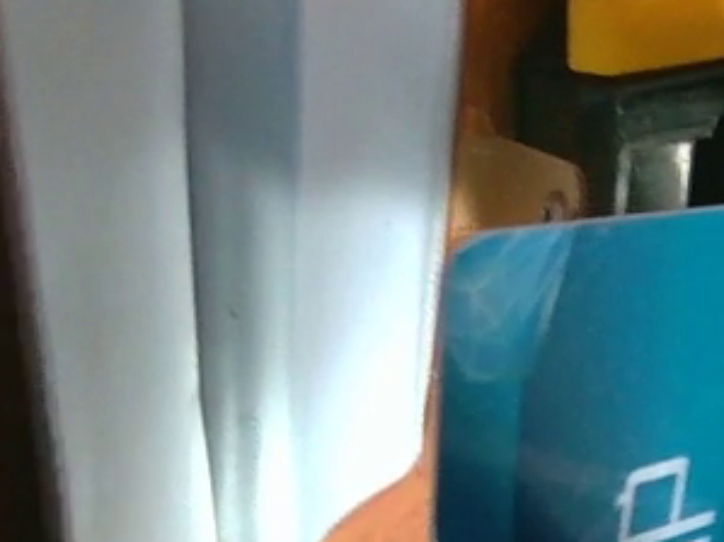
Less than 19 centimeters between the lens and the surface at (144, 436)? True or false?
True.
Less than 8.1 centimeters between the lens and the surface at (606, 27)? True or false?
False.
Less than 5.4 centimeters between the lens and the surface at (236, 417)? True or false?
False.
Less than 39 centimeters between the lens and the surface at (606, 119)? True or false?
True.
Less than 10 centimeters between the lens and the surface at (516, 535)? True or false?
True.
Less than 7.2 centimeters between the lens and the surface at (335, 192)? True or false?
False.
